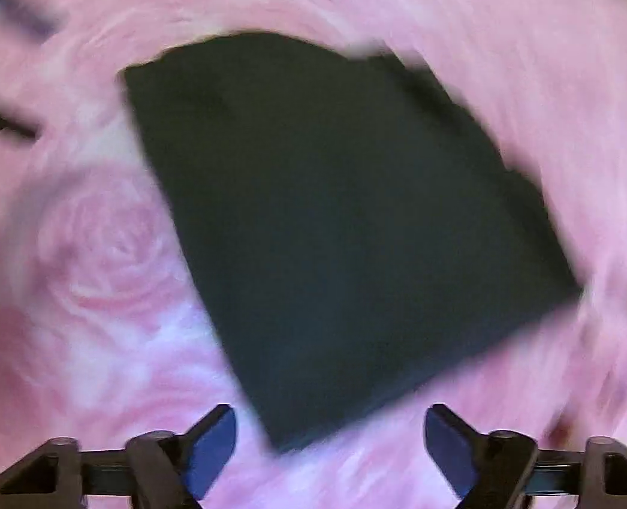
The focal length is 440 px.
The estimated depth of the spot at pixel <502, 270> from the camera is 29.0 centimetres.
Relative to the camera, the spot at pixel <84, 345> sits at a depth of 22.3 centimetres.
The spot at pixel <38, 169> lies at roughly 27.1 centimetres from the camera.
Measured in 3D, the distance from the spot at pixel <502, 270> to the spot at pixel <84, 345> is 26.7 centimetres.
